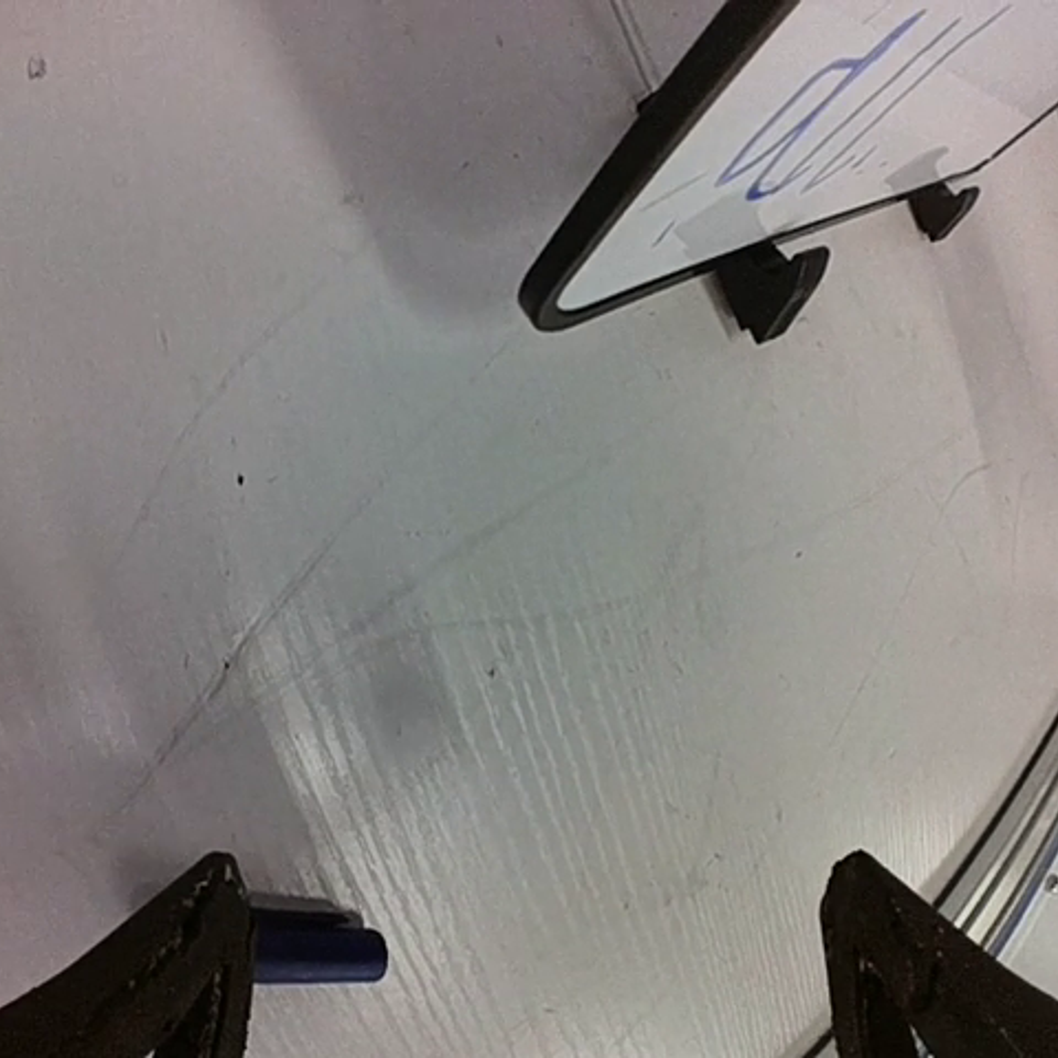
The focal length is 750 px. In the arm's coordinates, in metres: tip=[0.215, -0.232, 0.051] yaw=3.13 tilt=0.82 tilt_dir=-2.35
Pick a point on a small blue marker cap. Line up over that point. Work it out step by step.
Small blue marker cap: pixel (325, 955)
Where the gripper would land: (384, 805)
Offset right in the picture ~ -0.017 m
Offset up in the picture ~ -0.026 m
Picture right, in the arm's axes = (cos(yaw), sin(yaw)) = (cos(3.13), sin(3.13)) = (-1.000, 0.012)
Picture up, in the arm's axes = (-sin(yaw), cos(yaw)) = (-0.012, -1.000)
Move = offset right * picture right + offset up * picture up = -0.017 * (-1.000, 0.012) + (-0.026) * (-0.012, -1.000) = (0.017, 0.026) m
New position = tip + move = (0.215, -0.232) + (0.017, 0.026) = (0.232, -0.206) m
Length of the move = sqrt(0.017**2 + 0.026**2) = 0.031 m
Lined up to begin with (within 0.02 m)? 0.031 >= 0.02, so no
